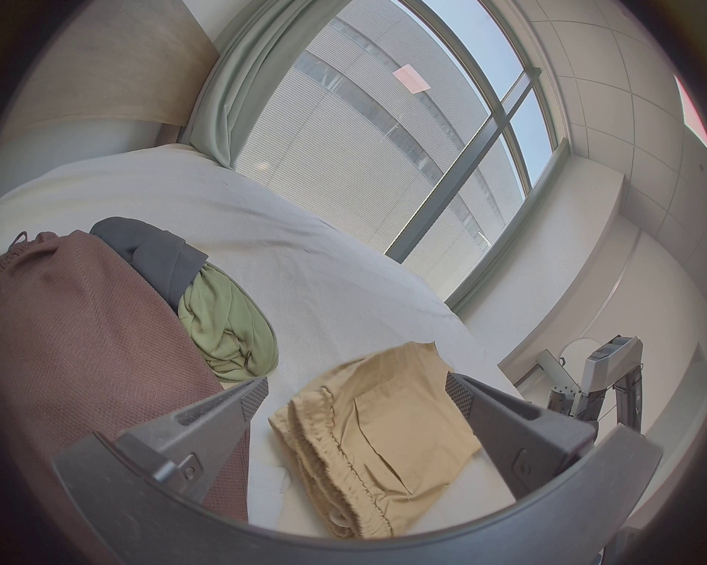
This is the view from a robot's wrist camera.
farther from camera (point (443, 125) vs point (248, 272)): point (443, 125)
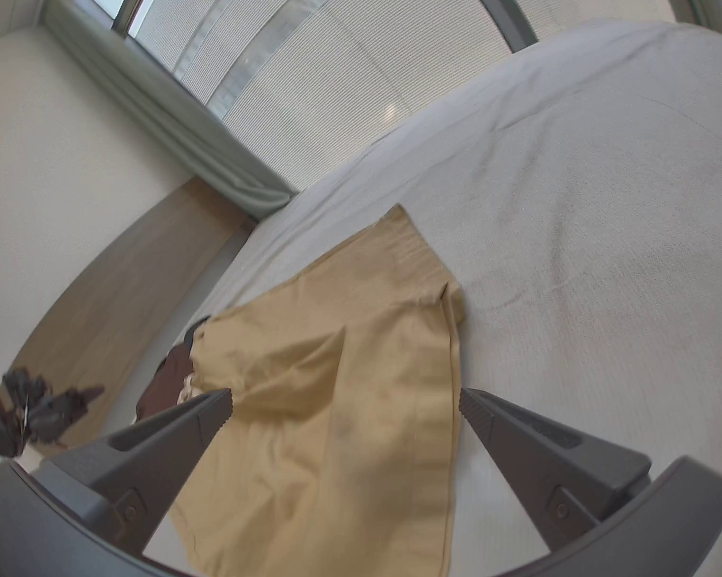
farther from camera (point (271, 280) vs point (406, 284)): point (271, 280)
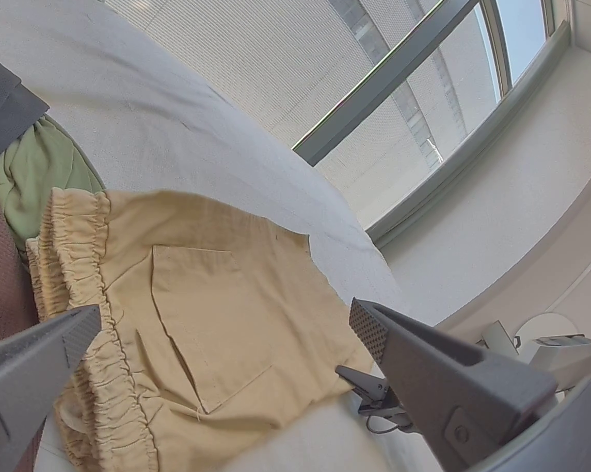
farther from camera (point (200, 135) vs point (14, 27)): point (200, 135)
